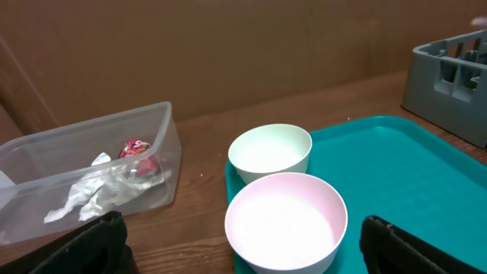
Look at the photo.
Report the depth value at the bowl near <286, 217>. Approx. 281 mm
does the tool need to go right to center on the bowl near <286, 217>
(yes/no) Yes
